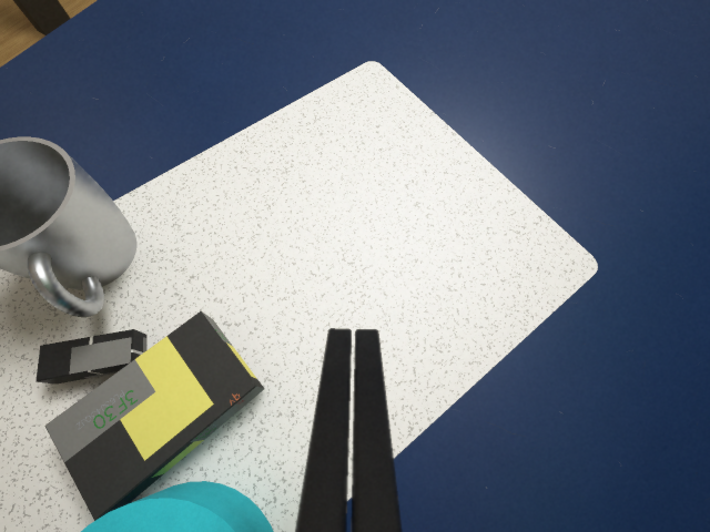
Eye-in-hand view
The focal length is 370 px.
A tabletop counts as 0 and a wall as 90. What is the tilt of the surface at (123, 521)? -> 0°.
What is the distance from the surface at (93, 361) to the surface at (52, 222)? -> 8.7 cm.
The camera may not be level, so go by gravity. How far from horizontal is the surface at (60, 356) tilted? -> 0°.
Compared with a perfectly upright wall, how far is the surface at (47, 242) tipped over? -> 0°.
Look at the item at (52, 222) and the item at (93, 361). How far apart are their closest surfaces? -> 1.3 cm.
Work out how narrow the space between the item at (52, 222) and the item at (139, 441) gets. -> 3.7 cm.
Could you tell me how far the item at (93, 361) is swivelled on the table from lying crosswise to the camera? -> 11°.
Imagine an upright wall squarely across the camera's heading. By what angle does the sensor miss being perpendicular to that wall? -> 22°.
